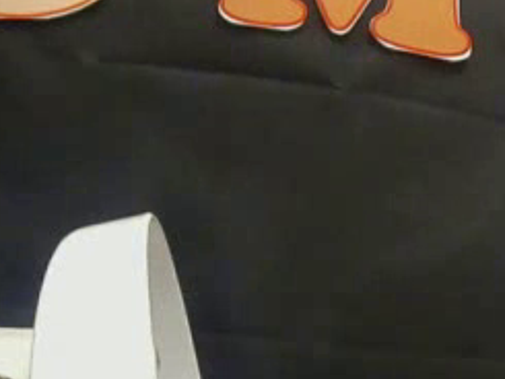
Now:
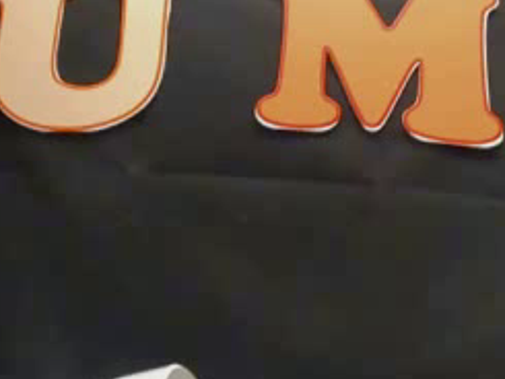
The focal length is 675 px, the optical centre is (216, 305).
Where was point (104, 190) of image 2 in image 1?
[51, 79]
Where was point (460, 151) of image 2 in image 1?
[427, 62]
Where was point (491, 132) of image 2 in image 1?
[459, 46]
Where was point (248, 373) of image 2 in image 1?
[191, 276]
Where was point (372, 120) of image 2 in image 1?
[338, 23]
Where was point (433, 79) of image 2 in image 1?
out of view
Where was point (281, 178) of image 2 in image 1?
[239, 74]
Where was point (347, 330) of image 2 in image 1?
[296, 235]
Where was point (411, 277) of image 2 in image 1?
[365, 184]
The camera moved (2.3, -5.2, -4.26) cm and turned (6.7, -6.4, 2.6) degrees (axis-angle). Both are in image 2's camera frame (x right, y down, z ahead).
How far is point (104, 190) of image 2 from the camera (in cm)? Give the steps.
In image 1: (51, 79)
Lens distortion: too large to triangulate
Estimated depth ≈ 99.6 cm
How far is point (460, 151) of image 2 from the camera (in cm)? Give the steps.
In image 1: (427, 62)
Lens distortion: too large to triangulate
Estimated depth ≈ 94.3 cm
